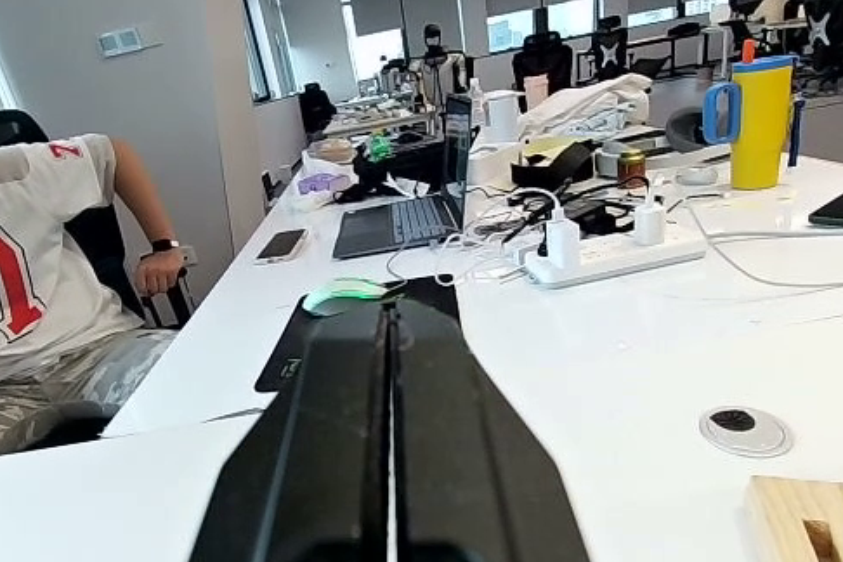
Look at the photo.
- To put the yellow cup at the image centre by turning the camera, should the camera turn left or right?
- Right
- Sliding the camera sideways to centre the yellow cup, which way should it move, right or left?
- Right
